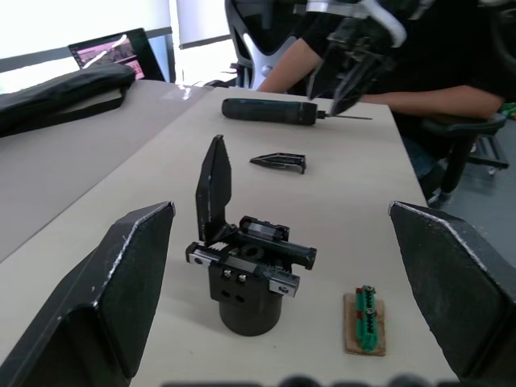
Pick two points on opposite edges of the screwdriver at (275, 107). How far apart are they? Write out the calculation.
Real size ~ 3.6 cm
Opposite edges: (274, 121), (276, 100)
Apparent size = sqrt((276 - 274)**2 + (121 - 100)**2) = 21 px
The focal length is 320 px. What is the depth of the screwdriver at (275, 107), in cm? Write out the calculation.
Distance from the camera = focal length * real size / apparent size = 320 * 3.6 / 21 = 54.9 cm
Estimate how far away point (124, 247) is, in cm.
6.8
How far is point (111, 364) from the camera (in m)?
0.06
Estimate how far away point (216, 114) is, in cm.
62.5
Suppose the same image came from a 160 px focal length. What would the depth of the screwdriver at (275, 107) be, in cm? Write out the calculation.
Distance from the camera = focal length * real size / apparent size = 160 * 3.6 / 21 = 27.4 cm
